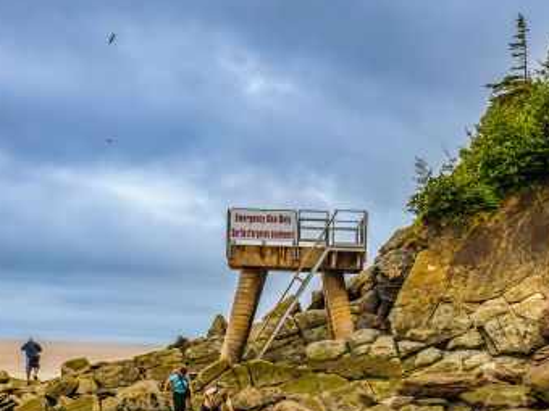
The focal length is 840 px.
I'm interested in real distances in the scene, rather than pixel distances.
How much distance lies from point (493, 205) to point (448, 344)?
5.69 meters

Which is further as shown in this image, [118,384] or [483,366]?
[118,384]

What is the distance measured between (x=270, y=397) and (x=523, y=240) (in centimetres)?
985

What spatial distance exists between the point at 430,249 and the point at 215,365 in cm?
820

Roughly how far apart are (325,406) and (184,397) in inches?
177

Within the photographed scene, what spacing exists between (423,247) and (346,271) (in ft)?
9.59

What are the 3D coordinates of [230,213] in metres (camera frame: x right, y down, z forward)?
(-1.59, 0.29, 30.01)

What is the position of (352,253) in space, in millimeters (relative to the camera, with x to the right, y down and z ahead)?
(2779, 1738, 30304)

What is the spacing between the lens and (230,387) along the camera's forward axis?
2444 centimetres

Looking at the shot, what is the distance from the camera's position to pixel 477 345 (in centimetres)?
2437

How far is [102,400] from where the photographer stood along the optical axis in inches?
1025

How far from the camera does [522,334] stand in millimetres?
23826

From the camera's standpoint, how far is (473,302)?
25910 millimetres

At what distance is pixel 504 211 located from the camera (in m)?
28.1

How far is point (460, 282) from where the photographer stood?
1054 inches

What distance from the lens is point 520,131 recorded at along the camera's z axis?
93.7ft

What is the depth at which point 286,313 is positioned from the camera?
30.1m

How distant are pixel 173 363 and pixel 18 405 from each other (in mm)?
6703

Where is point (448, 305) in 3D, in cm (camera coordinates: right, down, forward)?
(534, 310, 2633)

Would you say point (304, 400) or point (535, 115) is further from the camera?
point (535, 115)

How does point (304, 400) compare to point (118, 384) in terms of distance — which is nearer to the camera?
point (304, 400)
